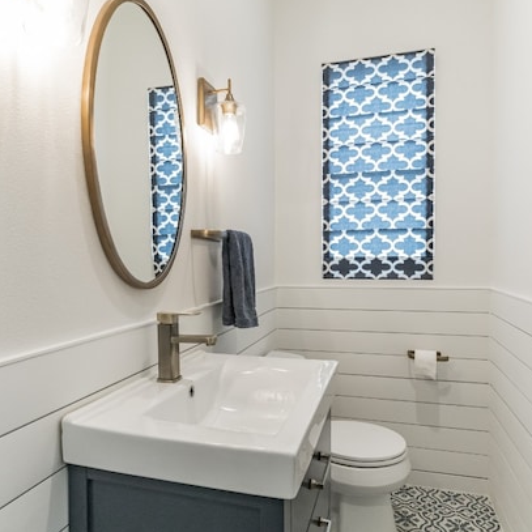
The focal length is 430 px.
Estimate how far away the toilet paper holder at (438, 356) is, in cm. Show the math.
Opposite edges: (406, 354), (449, 357)
Real size: about 23.4 cm
Apparent size = sqrt((449 - 406)^2 + (357 - 354)^2) = 43 px
Distance = focal length * real size / apparent size = 430 * 23.4 / 43 = 234.0 cm
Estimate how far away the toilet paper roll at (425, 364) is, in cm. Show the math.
Opposite edges: (426, 349), (426, 378)
Real size: about 15.5 cm
Apparent size = 378 - 349 = 29 px
Distance = focal length * real size / apparent size = 430 * 15.5 / 29 = 229.8 cm
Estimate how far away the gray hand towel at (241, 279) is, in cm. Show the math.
Opposite edges: (238, 230), (239, 328)
Real size: about 39.0 cm
Apparent size = sqrt((239 - 238)^2 + (328 - 230)^2) = 98 px
Distance = focal length * real size / apparent size = 430 * 39.0 / 98 = 171.1 cm
